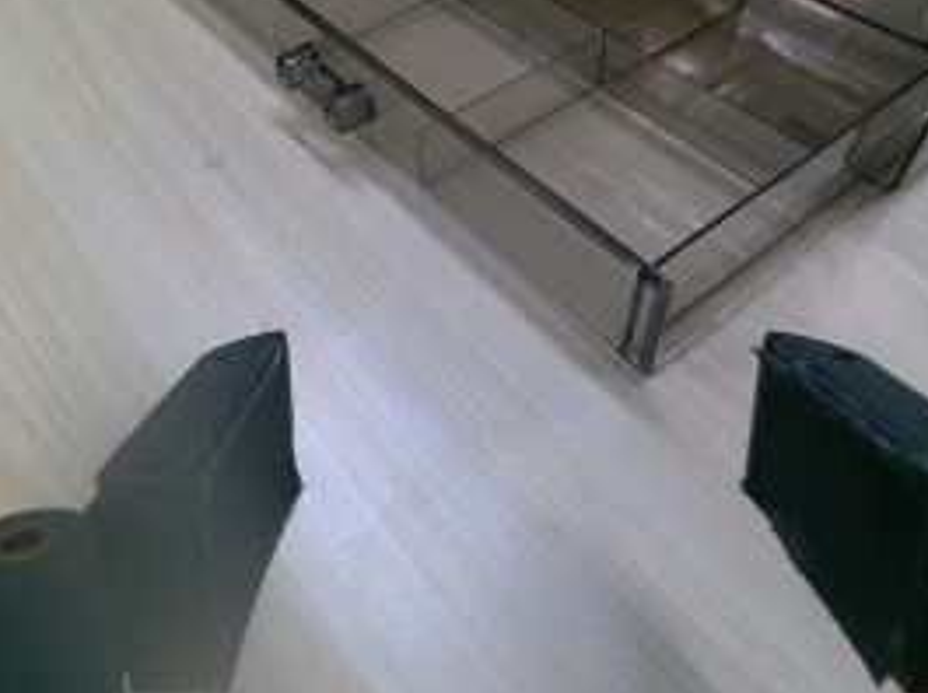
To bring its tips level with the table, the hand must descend 3.8 cm.
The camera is 13.0 cm above the table.
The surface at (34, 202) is 0.0 cm above the table.
